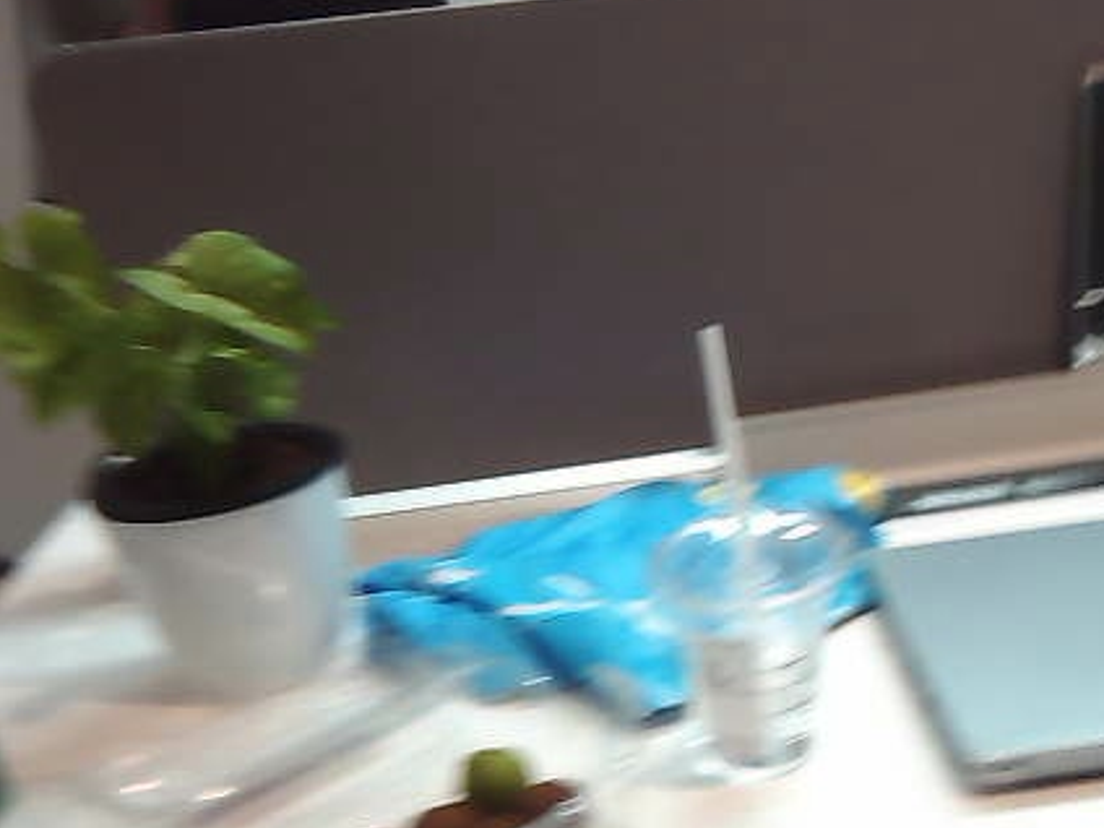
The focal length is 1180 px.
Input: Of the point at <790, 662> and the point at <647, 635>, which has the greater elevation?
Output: the point at <790, 662>
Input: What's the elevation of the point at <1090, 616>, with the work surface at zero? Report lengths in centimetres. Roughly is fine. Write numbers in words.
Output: two centimetres
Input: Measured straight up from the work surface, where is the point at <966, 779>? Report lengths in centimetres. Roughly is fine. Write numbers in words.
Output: zero centimetres
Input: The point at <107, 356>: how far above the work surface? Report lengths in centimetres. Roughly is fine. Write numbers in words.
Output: twenty centimetres
